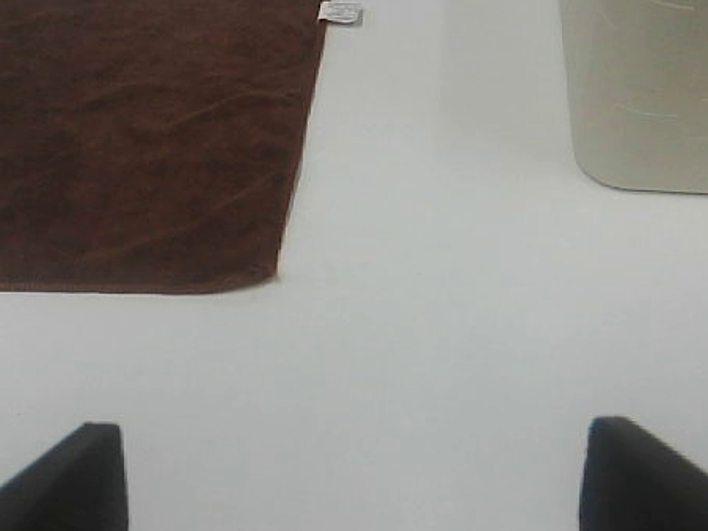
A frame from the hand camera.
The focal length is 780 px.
What's the depth of the point at (280, 467) in this frame?
Answer: 348 mm
What is the depth value of the point at (324, 187)?
Answer: 464 mm
Judging by depth only, is the point at (602, 492) nearer to the viewer than the point at (137, 129)? True or false?
Answer: true
Looking at this photo, is the point at (25, 203) farther from the camera than the point at (203, 30)? True or false?
Answer: false
how far away is the point at (324, 187) from the point at (602, 492)
Answer: 364 mm
Estimate how far from the lens the point at (7, 318) is.
Answer: 401 mm
